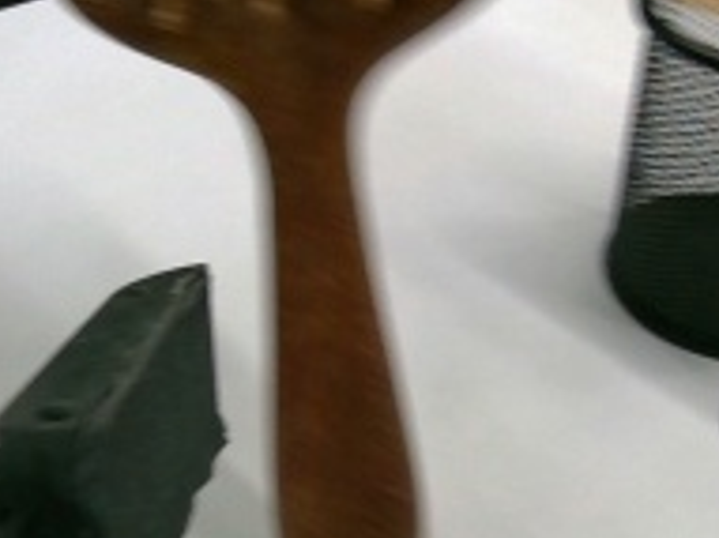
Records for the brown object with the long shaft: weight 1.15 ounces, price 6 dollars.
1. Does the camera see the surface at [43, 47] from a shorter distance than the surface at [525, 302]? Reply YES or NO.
NO
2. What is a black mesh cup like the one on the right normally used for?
Holding pens and other stationery
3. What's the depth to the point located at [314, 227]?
about 145 mm
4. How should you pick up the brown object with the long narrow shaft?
Grip it firmly around the middle of the narrow shaft and lift it steadily.
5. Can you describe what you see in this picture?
A brown object with a long shaft and a wider head lies on a white surface, with a black mesh container at the right and a dark angular piece at the lower left.
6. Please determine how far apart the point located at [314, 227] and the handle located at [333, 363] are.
about 25 mm
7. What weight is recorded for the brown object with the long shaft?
1.15 ounces
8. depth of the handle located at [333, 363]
about 150 mm
